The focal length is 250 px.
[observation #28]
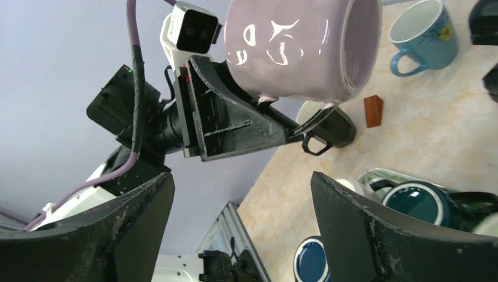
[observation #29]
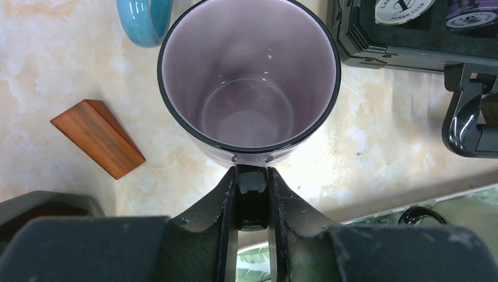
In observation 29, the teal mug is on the left.
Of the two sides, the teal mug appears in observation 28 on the right.
